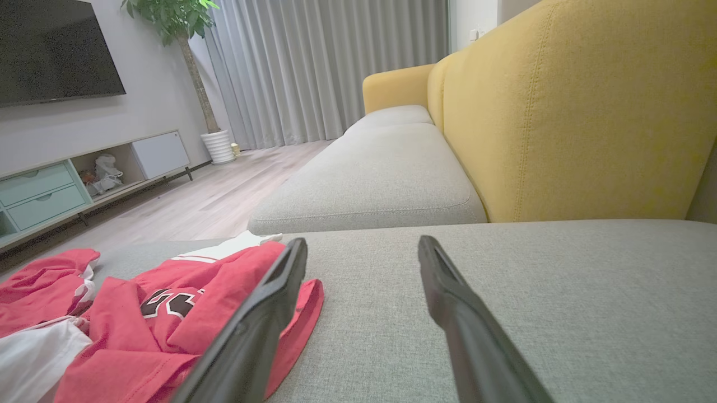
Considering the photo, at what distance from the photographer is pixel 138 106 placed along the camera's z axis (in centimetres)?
254.9

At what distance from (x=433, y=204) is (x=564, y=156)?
0.23 meters

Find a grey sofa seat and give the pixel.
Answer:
(560, 291)

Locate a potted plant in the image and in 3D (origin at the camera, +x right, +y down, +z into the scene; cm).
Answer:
[218,146], at (-168.1, -93.0, 327.5)

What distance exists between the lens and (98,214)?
217.5 centimetres

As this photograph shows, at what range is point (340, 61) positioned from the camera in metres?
3.36

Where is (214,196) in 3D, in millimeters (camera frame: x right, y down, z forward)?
(-1103, -214, 2102)

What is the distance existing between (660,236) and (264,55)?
13.513ft

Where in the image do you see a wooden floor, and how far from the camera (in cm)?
(213, 201), 199.6 cm

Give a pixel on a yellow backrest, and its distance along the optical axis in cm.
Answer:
(572,111), 39.8 cm

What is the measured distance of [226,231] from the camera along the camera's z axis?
1459 mm

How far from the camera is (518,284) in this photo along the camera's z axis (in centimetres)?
26.2

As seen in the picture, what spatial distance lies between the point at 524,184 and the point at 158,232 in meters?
1.87

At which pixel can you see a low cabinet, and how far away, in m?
(67, 179), 1.723 m

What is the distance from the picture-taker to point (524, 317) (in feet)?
0.74

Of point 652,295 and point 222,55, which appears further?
point 222,55

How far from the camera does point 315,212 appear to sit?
620 millimetres

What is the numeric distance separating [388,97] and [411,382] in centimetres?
280.0

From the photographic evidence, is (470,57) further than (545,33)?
Yes

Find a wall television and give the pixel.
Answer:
(55, 51)

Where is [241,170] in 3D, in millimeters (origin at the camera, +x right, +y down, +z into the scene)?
(-1203, -549, 2811)

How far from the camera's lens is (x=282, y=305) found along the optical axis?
0.08m

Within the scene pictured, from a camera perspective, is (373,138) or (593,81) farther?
(373,138)
